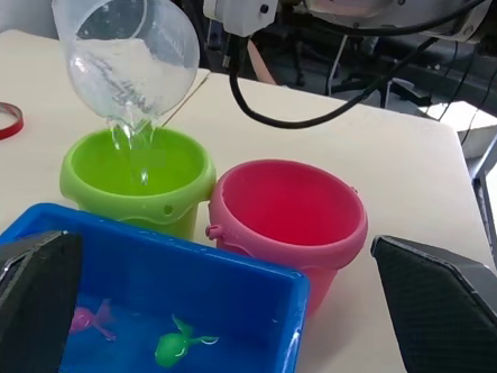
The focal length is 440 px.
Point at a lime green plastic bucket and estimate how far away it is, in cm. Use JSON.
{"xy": [136, 176], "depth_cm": 34.8}
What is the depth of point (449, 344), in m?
0.073
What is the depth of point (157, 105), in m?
0.312
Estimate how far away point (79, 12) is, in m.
0.269
